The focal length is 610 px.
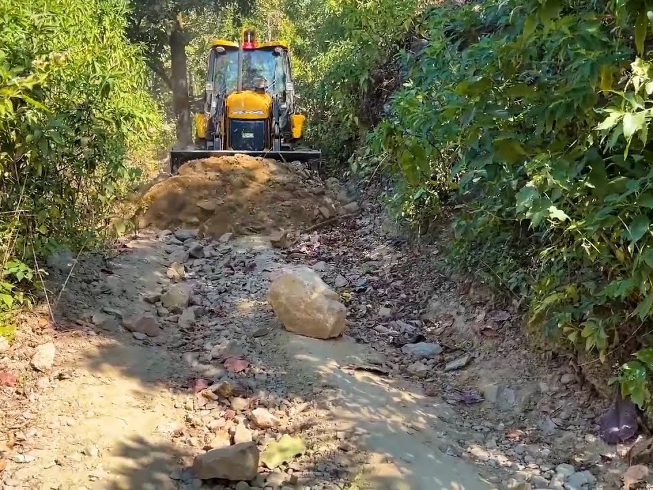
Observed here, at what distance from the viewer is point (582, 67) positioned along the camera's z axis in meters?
2.65

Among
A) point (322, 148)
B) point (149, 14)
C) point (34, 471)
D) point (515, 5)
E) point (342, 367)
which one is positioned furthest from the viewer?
point (149, 14)

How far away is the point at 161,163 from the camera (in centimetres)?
1207

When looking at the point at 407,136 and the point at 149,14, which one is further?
the point at 149,14

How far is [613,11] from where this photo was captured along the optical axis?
238 centimetres

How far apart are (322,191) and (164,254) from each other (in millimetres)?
2548

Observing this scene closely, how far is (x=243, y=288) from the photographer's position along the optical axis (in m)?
5.10

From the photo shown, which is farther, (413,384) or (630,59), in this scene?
(413,384)

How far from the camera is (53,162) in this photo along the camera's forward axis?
3.62m

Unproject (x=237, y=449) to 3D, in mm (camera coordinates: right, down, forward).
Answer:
(-410, 942, 2768)

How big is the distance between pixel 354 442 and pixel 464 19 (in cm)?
311

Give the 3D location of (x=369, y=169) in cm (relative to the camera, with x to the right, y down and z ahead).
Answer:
(52, -91, 741)

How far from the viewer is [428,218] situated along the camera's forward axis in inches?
215

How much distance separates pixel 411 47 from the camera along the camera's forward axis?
7969 mm

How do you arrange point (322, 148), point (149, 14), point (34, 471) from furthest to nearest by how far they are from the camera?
point (149, 14)
point (322, 148)
point (34, 471)

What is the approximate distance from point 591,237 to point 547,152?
1.44ft

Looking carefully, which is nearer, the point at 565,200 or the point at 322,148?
the point at 565,200

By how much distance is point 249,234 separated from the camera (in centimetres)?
689

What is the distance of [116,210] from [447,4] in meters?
4.44

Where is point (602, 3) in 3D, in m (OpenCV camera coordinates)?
(1.27, -1.11, 2.87)

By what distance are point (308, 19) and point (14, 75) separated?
42.6 ft

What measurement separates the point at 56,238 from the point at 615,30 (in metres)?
3.36

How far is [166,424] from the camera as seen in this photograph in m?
3.14
